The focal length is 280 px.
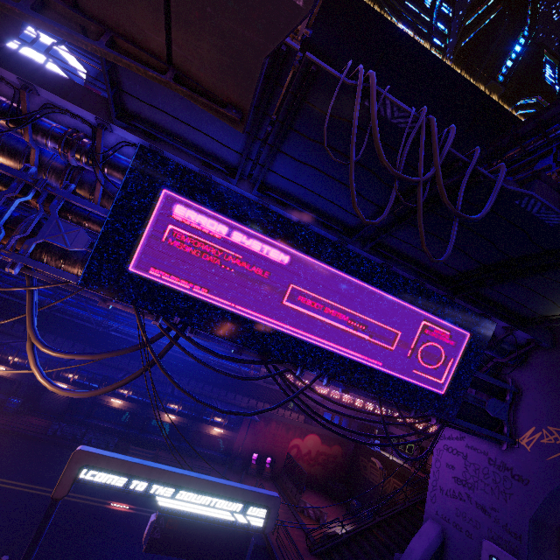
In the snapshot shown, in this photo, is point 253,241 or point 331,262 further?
point 331,262

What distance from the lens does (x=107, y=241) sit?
7.93m

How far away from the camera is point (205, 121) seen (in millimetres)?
7383

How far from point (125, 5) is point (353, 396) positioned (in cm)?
3735

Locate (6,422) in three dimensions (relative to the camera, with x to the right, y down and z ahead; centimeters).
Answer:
(-2129, 1107, 2180)

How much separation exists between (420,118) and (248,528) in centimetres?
1033

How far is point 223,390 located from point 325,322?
23989mm

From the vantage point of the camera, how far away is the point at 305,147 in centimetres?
713

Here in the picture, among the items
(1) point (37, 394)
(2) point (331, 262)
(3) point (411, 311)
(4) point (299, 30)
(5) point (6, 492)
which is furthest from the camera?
(1) point (37, 394)

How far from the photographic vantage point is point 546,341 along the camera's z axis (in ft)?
39.7

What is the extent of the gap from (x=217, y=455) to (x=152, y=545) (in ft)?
82.5

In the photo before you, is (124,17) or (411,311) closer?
(124,17)

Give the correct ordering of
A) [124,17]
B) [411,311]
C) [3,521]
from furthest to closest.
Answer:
1. [3,521]
2. [411,311]
3. [124,17]

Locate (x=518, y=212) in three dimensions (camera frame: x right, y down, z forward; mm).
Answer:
(5748, -1635, 6750)

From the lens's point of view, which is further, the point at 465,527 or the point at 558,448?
the point at 465,527

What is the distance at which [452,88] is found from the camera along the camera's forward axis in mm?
60219

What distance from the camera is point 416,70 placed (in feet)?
189

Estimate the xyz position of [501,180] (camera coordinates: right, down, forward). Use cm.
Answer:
(458, -205, 578)

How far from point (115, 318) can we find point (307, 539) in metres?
24.6

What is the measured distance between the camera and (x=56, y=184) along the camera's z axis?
926 centimetres

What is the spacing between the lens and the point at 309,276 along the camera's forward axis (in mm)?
9289

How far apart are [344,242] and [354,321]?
2.77 m

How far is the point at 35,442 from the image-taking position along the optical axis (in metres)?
20.8
